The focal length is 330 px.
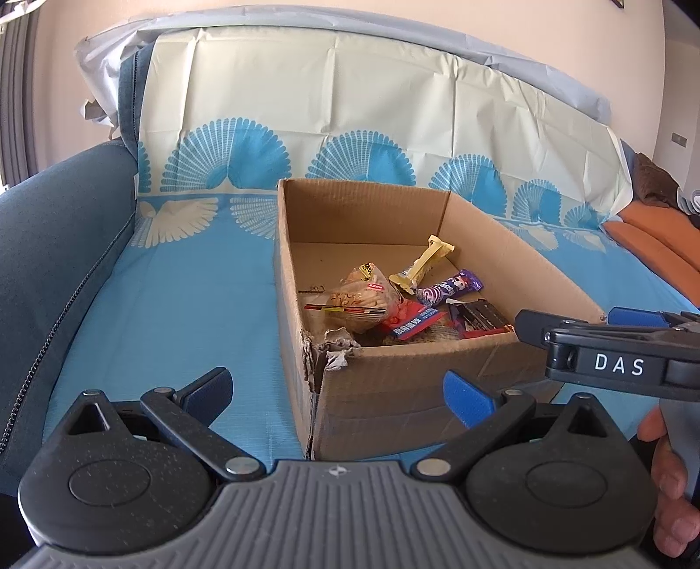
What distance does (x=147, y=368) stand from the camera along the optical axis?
29.3 centimetres

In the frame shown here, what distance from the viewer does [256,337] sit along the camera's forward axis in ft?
1.186

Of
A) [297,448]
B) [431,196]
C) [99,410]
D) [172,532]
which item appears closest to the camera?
[172,532]

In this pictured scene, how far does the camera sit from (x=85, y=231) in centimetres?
33.9

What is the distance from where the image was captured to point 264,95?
0.577m

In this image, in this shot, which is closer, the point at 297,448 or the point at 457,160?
the point at 297,448

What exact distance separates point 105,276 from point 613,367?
1.856ft

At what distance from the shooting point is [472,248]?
46.5 centimetres

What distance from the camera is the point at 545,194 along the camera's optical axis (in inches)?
33.71

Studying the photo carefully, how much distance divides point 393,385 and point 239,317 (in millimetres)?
250

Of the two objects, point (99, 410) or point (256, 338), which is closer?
point (99, 410)

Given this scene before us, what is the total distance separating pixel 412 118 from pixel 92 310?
75.0 cm

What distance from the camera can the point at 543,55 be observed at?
75.3 centimetres

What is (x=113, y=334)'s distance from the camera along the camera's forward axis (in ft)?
1.053

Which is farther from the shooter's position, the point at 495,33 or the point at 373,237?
the point at 495,33

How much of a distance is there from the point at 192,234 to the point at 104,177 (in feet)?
0.652

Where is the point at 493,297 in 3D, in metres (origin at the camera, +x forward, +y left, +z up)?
(0.419, -0.214, -0.006)

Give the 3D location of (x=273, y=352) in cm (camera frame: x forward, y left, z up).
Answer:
(34.5, 7.3, -6.5)

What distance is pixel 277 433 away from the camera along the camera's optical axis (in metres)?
0.261

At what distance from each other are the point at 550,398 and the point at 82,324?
0.569 metres

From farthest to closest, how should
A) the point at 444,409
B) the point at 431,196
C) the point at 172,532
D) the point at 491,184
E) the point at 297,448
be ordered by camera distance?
the point at 491,184, the point at 431,196, the point at 297,448, the point at 444,409, the point at 172,532

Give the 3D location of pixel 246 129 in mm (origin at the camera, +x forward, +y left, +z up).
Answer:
(589, 192, 335)

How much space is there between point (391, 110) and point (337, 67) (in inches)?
6.36
